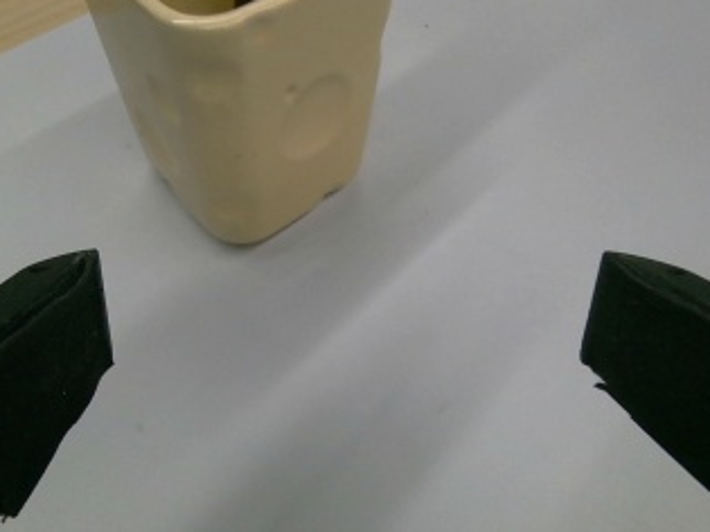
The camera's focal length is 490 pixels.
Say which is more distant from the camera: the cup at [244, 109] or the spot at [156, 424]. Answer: It's the spot at [156, 424].
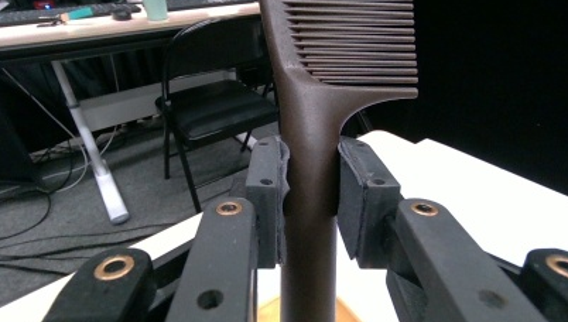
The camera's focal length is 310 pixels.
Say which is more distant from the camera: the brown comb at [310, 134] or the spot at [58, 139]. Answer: It's the spot at [58, 139].
